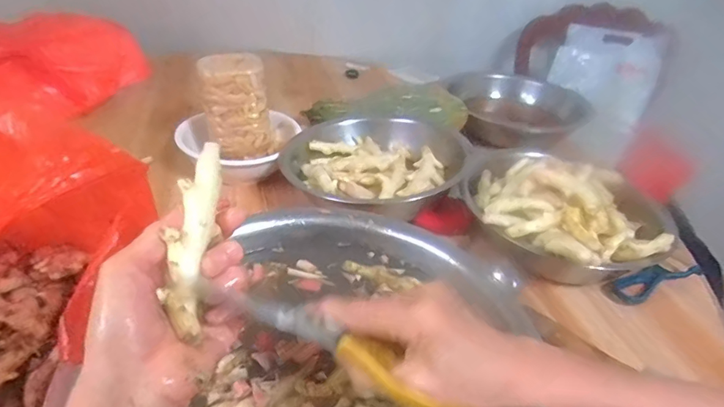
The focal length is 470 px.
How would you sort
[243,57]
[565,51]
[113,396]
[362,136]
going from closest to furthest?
[113,396] → [243,57] → [362,136] → [565,51]

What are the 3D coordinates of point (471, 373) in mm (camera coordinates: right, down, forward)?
(68, 105, 293)

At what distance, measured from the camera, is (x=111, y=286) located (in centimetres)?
27.7

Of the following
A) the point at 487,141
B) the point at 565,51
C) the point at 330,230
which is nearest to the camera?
the point at 330,230

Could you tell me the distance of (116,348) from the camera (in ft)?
0.868

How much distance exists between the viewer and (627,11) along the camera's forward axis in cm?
102.9

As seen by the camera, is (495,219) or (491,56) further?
(491,56)

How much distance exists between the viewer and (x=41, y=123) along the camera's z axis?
0.820 m

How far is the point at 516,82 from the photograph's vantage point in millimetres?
1010

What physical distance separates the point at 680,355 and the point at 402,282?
0.335 m

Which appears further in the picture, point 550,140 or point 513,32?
point 513,32

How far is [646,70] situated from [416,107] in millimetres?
641

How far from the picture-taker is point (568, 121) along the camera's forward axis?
1021mm

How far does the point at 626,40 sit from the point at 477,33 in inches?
13.65

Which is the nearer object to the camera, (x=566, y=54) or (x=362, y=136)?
(x=362, y=136)

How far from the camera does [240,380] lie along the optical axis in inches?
14.75

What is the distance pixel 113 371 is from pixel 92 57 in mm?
837

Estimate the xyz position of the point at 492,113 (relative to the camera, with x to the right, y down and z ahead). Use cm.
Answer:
(28.8, -19.9, 104.3)

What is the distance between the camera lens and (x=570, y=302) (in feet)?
1.935

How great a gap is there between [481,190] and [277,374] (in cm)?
38.8

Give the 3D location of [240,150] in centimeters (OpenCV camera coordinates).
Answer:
(-19.2, -8.4, 74.6)

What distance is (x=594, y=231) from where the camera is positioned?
1.914ft

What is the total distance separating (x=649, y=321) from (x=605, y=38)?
2.494 feet
